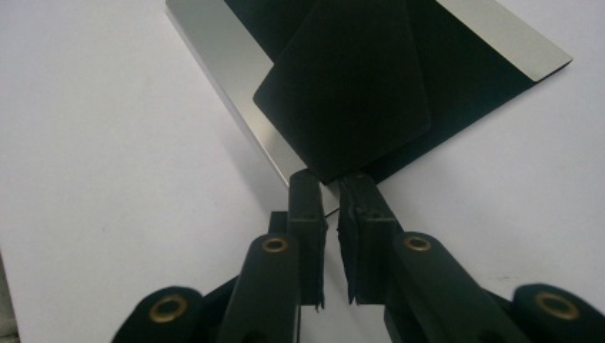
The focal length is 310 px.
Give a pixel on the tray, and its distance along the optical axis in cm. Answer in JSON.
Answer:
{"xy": [236, 113], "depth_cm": 15.2}

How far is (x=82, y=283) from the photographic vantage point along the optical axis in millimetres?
120

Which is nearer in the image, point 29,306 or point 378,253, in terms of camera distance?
point 378,253

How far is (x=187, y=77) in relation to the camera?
162 mm

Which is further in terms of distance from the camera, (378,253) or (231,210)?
(231,210)

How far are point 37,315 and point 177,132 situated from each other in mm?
89

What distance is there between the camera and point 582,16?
0.577 ft

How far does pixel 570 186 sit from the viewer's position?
5.28 inches

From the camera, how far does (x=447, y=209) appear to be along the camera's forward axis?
0.428 ft

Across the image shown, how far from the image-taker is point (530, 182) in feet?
0.44

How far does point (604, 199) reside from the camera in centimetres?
13.2

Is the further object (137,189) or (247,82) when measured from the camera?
(247,82)

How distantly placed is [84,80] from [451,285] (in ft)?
0.62

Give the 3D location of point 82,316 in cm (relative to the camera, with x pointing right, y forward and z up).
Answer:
(-8.2, 11.5, -5.4)

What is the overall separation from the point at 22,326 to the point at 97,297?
0.03 metres

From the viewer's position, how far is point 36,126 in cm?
15.0

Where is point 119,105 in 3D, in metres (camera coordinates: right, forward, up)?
(-0.092, 0.155, 0.033)

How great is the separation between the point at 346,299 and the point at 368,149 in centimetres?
5.8
